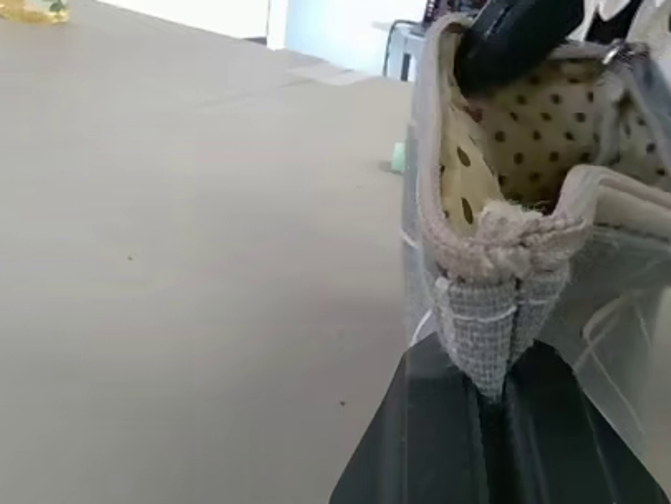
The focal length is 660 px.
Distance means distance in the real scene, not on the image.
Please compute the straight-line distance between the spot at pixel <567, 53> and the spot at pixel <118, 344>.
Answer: 15.9cm
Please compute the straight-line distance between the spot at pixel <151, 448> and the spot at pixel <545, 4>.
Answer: 15.5cm
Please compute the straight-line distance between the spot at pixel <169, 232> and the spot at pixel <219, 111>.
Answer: 19.9cm
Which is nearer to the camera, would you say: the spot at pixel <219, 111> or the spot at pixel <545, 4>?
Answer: The spot at pixel <545, 4>
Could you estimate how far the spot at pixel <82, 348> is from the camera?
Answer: 19.7cm
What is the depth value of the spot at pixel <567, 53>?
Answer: 18.9cm
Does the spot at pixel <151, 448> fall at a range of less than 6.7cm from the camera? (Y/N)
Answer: N
